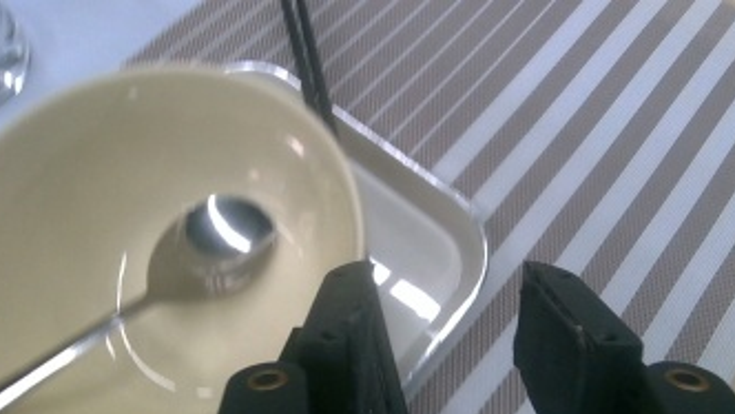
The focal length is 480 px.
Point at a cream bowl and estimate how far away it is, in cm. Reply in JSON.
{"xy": [160, 138], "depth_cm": 16.6}
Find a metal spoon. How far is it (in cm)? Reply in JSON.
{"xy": [211, 246], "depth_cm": 18.0}
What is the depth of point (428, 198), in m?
0.208
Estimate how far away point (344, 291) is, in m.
0.089
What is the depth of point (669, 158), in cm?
22.5
